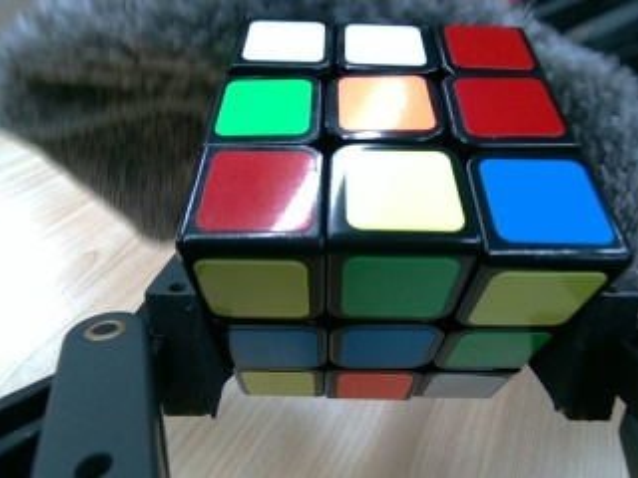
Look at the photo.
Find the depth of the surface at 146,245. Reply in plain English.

The camera is 29.7 centimeters from the surface at 146,245.

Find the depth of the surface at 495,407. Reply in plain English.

It's 21.2 centimeters away.

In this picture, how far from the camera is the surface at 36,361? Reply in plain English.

The camera is 22.3 centimeters from the surface at 36,361.

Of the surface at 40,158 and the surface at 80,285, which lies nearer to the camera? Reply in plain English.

That's the surface at 80,285.

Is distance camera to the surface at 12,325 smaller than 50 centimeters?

yes

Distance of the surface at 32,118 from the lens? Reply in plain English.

Roughly 12.8 centimeters from the viewpoint.

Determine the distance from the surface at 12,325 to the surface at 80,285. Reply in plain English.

Roughly 4.0 centimeters in a straight line.

